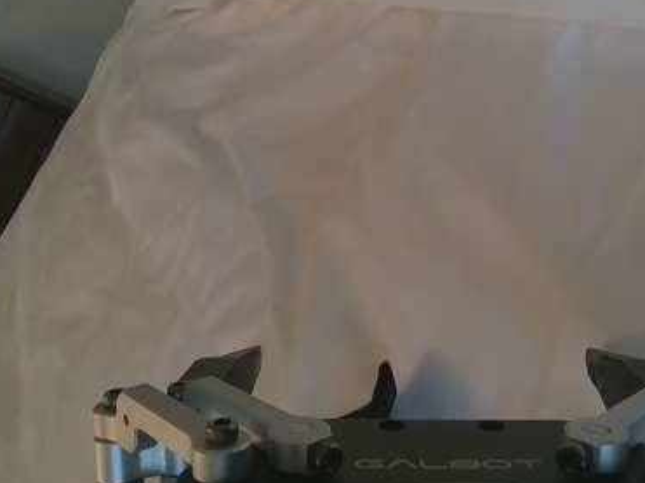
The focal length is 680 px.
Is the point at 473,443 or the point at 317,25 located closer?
the point at 473,443

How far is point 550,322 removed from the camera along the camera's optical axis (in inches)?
9.57

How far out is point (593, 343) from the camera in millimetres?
225

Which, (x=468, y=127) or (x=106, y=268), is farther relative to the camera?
(x=106, y=268)

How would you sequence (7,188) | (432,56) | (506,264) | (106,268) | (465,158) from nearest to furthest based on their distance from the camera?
(506,264), (465,158), (432,56), (106,268), (7,188)

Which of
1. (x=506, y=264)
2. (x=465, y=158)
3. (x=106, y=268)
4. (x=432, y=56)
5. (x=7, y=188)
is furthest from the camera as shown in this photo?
(x=7, y=188)

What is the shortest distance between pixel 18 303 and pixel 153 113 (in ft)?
1.600

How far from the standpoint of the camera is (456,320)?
0.283m

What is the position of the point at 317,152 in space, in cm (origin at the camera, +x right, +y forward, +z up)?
(-0.3, 45.8, 6.0)

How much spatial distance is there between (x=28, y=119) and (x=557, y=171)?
9.748 ft

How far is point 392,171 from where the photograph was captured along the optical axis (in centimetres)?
35.3

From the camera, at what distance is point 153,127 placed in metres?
0.721

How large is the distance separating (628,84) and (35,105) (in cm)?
297.6

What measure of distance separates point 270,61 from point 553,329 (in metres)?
0.430

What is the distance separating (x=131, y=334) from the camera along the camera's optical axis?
0.619 metres

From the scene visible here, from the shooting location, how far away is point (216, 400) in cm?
15.0

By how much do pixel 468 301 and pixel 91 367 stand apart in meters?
0.487

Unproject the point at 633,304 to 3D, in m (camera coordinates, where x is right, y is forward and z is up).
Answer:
(0.103, 0.217, -0.021)

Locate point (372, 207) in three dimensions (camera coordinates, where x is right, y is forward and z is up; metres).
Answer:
(0.027, 0.357, 0.018)

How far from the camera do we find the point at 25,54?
10.607 feet

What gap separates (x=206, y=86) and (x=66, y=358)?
0.321 m

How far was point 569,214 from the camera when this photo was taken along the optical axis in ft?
0.822
